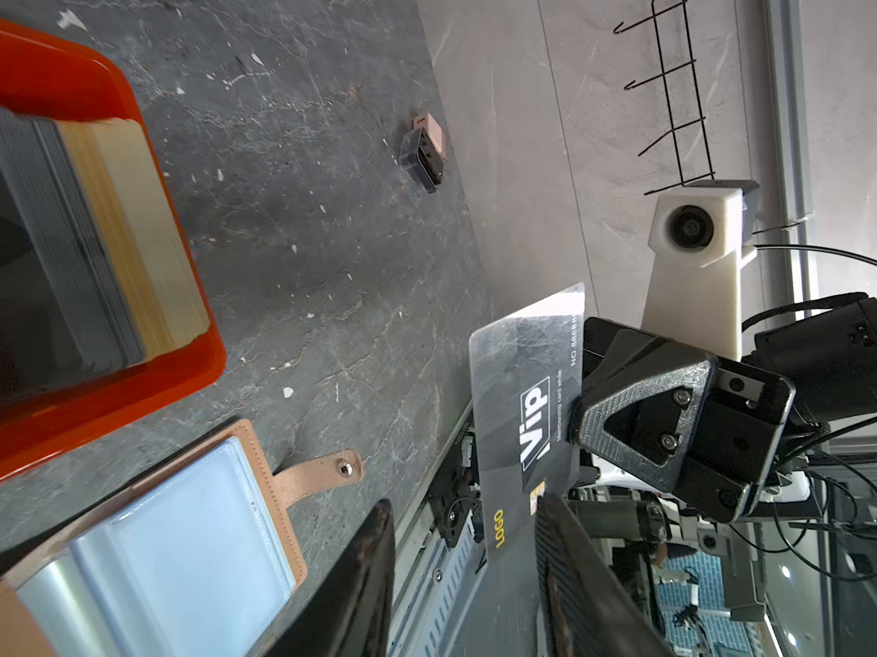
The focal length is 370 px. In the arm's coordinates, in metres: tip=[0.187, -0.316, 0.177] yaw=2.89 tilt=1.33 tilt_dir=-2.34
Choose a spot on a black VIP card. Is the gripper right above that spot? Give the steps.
Black VIP card: at (518, 398)
Where the gripper would land: (119, 536)
Gap right in the picture ≈ 0.016 m
Gap up in the picture ≈ 0.033 m
Picture right, in the arm's axes = (cos(yaw), sin(yaw)) = (cos(2.89), sin(2.89)) = (-0.969, 0.249)
Picture up, in the arm's axes = (-sin(yaw), cos(yaw)) = (-0.249, -0.969)
Move = gap right × picture right + gap up × picture up = 0.016 × (-0.969, 0.249) + 0.033 × (-0.249, -0.969) = (-0.024, -0.028) m
New position = tip + move = (0.187, -0.316) + (-0.024, -0.028) = (0.163, -0.344) m
Length of the move = √((-0.024)² + (-0.028)²) = 0.037 m
Lined up (within 0.02 m)? 0.037 ≥ 0.02, so no
